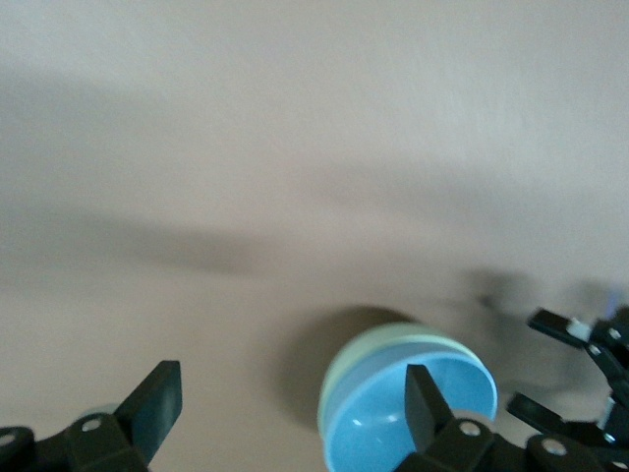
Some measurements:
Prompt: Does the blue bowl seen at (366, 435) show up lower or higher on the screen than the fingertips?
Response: Lower

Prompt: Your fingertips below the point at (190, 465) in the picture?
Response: No

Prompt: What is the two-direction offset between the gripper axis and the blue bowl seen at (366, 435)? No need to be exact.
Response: Right: 0.05 metres, down: 0.10 metres

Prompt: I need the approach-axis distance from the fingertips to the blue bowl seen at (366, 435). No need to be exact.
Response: 0.12 metres

